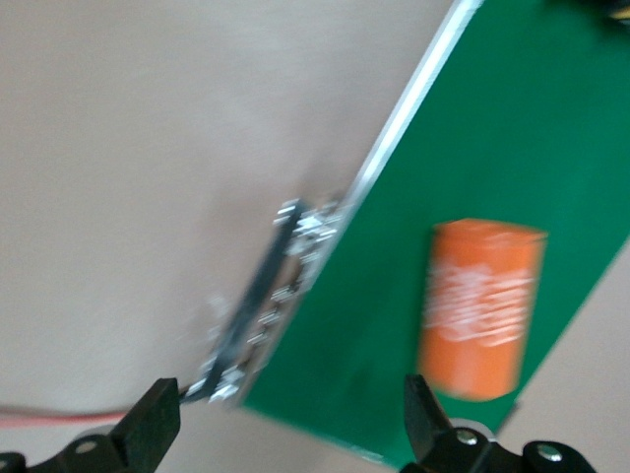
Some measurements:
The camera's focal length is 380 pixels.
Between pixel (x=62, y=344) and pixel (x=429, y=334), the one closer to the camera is pixel (x=429, y=334).
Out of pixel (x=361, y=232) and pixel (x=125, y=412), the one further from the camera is pixel (x=125, y=412).
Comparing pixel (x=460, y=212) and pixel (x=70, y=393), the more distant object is pixel (x=70, y=393).
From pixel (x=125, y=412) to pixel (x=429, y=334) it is 9.0 in.
